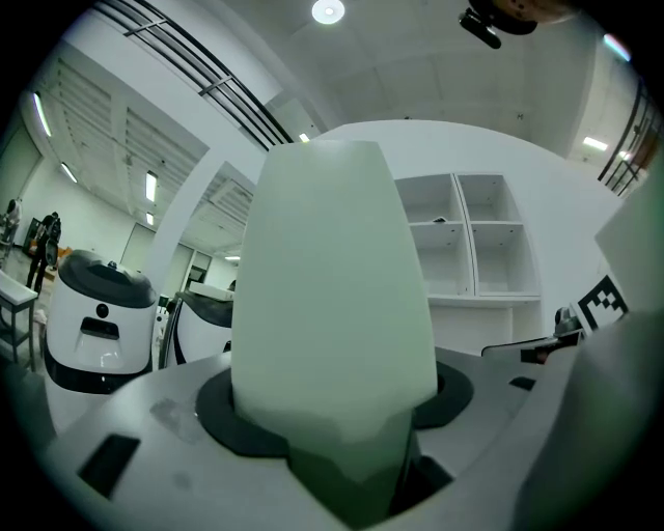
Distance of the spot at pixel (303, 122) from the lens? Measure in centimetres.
approx. 270.4cm
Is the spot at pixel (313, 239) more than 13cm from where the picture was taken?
no
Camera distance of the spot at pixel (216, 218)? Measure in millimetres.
approx. 2523mm
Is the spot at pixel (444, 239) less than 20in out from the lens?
no
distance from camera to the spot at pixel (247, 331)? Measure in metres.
approx. 0.060m
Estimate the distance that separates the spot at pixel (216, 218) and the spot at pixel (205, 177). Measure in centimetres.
approx. 179.6cm
